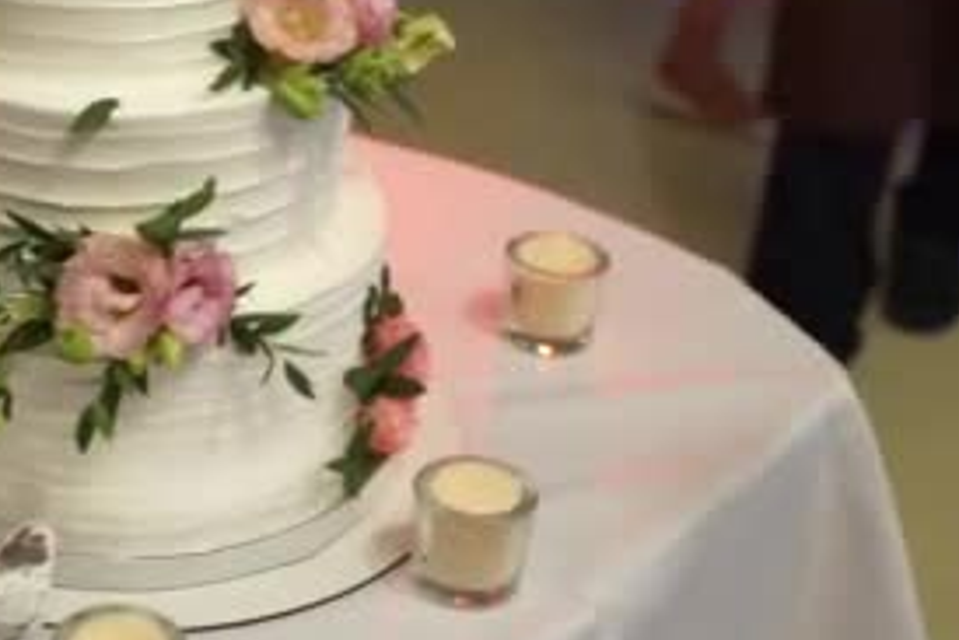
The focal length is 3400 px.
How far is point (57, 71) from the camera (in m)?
1.538
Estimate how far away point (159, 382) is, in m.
1.549
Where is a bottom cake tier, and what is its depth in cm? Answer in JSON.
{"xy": [159, 445], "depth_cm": 156.4}
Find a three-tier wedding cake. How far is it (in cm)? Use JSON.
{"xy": [120, 141], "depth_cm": 151.2}
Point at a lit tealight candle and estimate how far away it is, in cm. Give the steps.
Location: (470, 529)
Opposite edges: (470, 603), (474, 459)
Size in the image = sqrt((474 - 470)**2 + (603 - 459)**2) = 144 px
True size ~ 6.5 cm
Depth = focal length * true size / size in the image = 3400 * 6.5 / 144 = 153.5 cm
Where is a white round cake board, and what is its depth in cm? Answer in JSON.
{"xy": [183, 606], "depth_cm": 154.2}
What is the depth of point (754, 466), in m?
1.649
